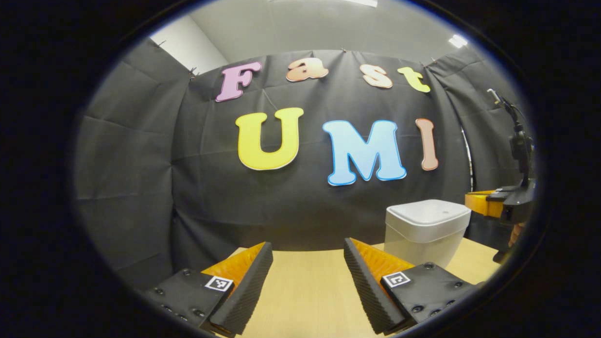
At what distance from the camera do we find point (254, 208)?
49.6 centimetres

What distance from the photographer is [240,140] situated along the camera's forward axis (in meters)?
0.503

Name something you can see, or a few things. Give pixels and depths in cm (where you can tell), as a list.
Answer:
- table (304, 291): 22.7 cm
- white garbage bin (423, 230)

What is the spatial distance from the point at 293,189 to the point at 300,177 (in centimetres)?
4.8

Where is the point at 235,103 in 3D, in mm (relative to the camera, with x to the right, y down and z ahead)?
(-258, -294, 527)

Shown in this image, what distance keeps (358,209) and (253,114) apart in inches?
20.18

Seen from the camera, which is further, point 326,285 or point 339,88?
point 339,88

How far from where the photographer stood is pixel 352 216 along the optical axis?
469 millimetres

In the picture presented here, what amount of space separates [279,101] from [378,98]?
1.221 feet

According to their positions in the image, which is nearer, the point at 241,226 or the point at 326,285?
the point at 326,285

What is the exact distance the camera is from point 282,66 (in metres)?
0.524

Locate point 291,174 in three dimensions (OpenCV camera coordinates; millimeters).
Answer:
(-29, 20, 490)

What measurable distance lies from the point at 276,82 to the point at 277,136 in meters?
0.268

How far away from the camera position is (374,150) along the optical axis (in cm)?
45.7

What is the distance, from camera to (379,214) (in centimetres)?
45.9

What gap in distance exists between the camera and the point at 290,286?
246 mm

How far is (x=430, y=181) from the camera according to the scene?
1.441 feet
